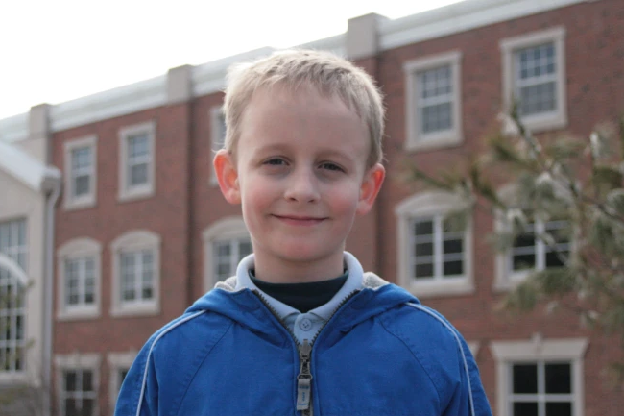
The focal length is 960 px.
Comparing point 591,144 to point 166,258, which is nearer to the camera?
point 591,144

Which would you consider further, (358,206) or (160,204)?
(160,204)

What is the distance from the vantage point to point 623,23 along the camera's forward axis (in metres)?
17.7

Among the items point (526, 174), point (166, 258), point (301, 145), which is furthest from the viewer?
point (166, 258)

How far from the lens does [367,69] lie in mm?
21363

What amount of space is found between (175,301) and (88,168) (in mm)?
5535

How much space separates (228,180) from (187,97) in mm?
23528

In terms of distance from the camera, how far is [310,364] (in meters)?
2.22

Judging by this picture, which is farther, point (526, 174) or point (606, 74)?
point (606, 74)

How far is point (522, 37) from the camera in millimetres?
19018

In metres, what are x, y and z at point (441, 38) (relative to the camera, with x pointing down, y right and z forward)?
(-3.59, 2.74, 20.39)

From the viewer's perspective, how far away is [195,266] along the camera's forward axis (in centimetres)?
2527

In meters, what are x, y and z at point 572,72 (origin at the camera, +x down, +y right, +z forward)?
(-2.58, 4.96, 18.31)

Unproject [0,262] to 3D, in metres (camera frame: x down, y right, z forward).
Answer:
(1.74, -9.91, 30.43)

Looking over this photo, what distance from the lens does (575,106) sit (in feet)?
59.8

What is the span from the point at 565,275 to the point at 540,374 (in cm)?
846

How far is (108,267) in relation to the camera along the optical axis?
2718cm

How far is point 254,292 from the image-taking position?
91.2 inches

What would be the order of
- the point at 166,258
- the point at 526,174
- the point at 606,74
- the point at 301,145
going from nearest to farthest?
the point at 301,145, the point at 526,174, the point at 606,74, the point at 166,258

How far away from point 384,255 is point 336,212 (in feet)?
61.5

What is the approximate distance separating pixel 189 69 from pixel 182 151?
223cm

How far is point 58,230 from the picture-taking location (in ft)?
94.8

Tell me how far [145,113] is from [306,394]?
2521cm
